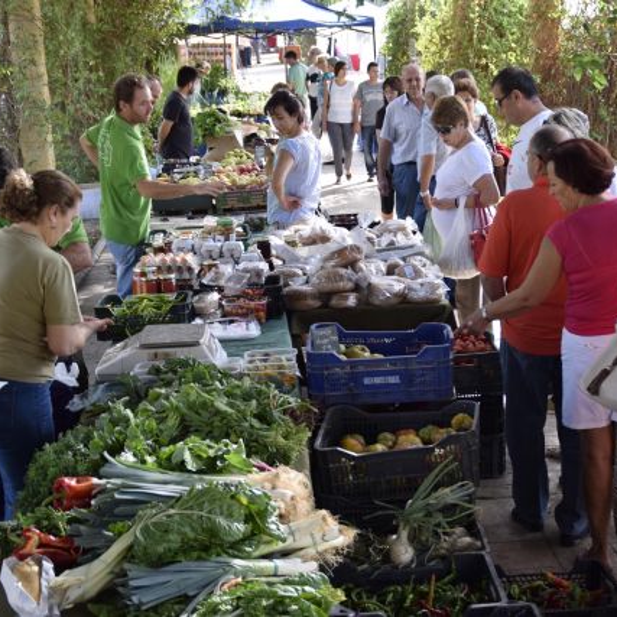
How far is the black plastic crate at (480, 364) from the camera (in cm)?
588.3
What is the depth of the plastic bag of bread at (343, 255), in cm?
660.5
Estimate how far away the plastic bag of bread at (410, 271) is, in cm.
665.6
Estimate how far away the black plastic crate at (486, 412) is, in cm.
593.4
